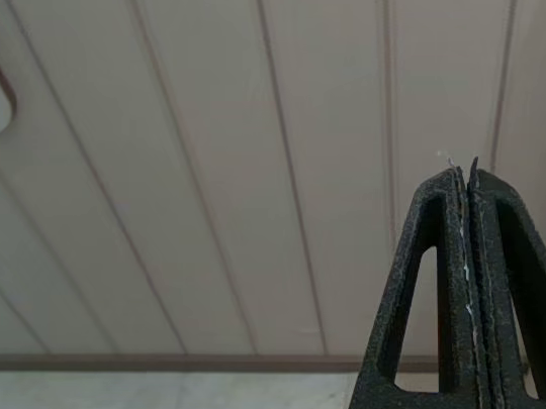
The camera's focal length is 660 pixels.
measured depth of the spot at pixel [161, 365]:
116.5 centimeters
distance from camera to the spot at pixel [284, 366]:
112.1 centimeters
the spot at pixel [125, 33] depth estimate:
69.1 centimeters
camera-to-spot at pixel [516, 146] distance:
70.8 centimeters
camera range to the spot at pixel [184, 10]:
66.1 centimeters
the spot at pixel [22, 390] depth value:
120.7 centimeters
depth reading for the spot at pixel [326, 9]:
63.0 centimeters
